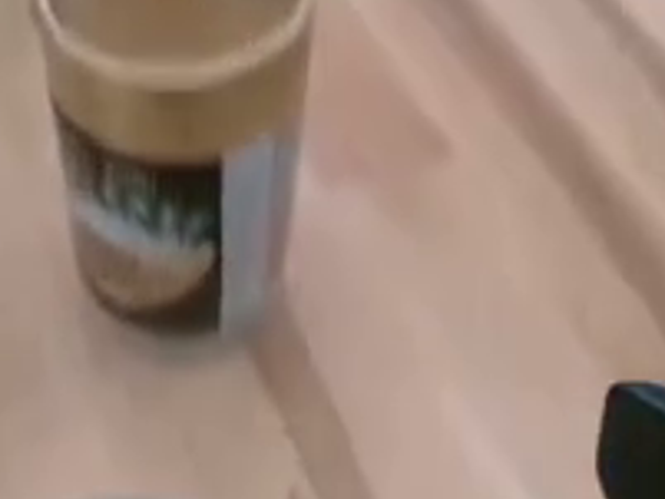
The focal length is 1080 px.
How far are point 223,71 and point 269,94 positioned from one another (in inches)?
0.58

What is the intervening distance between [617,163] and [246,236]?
0.147m

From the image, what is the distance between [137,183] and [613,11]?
22.3 cm

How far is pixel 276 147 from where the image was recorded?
0.780ft

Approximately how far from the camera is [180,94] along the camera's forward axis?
8.30 inches

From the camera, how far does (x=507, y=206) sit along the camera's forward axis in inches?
13.39

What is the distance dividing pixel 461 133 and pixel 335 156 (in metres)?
0.042

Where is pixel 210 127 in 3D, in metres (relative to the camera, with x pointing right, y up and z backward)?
(-0.026, 0.025, -0.220)

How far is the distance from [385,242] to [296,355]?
48mm

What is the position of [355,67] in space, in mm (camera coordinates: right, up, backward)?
(6, 61, -368)

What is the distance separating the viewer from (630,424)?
0.111m

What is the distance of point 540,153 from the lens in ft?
1.161

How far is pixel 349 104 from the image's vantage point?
0.359 m

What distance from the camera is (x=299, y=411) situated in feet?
0.959

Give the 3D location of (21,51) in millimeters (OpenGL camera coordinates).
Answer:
(-107, 69, -360)

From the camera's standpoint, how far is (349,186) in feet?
1.110

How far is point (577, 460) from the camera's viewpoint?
293 millimetres
